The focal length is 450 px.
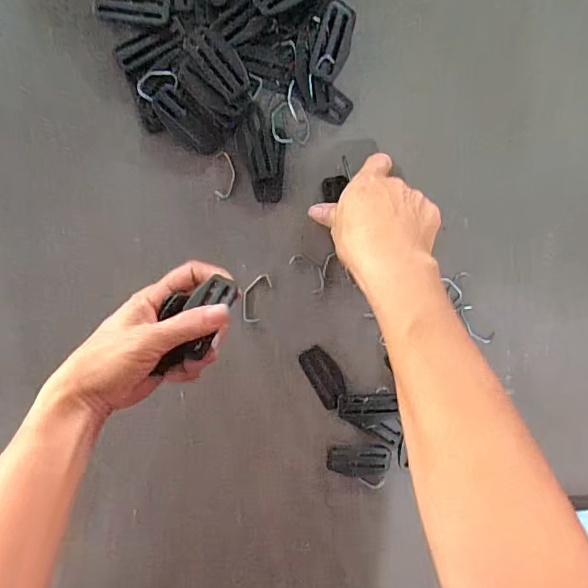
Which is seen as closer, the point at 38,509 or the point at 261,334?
the point at 38,509

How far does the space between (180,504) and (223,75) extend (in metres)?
0.367

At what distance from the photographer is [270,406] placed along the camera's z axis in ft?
1.283

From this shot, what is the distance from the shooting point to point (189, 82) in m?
0.369

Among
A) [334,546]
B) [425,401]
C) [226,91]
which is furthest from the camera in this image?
[334,546]

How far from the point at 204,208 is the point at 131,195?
62mm

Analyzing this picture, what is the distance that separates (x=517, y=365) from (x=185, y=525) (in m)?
0.335

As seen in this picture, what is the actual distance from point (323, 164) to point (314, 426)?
0.227 metres

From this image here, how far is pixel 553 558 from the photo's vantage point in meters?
0.198

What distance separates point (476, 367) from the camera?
0.249m

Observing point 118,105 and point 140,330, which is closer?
point 140,330

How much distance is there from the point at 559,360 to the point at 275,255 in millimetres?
284

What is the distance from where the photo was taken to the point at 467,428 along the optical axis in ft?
0.757

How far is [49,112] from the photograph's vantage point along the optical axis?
37.7 cm

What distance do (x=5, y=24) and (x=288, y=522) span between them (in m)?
0.481

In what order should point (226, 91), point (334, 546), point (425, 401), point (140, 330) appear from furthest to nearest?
point (334, 546), point (226, 91), point (140, 330), point (425, 401)

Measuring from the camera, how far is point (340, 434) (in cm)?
39.8

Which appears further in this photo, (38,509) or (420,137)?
(420,137)

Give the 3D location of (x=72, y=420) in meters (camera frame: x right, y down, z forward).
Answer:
(-0.136, 0.078, 0.273)

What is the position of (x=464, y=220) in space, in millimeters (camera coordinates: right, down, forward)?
(151, -64, 404)

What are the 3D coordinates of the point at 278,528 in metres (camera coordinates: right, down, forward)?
(-0.014, 0.214, 0.398)

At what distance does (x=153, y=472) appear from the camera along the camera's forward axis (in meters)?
0.392

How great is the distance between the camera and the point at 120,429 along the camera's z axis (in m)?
0.385
